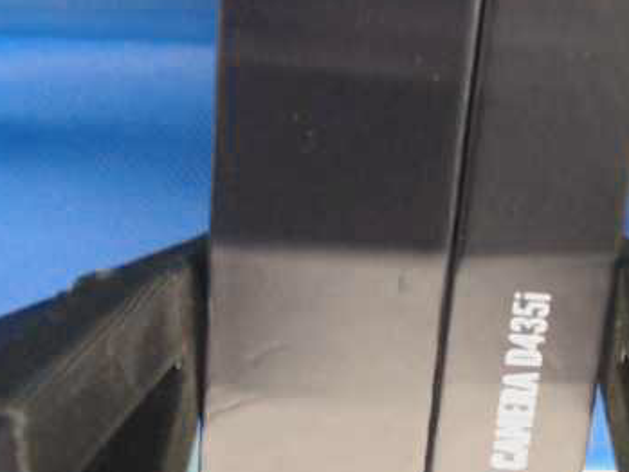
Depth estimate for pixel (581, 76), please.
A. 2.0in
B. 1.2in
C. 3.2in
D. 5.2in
D
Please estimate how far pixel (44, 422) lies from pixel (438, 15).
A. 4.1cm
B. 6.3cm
B
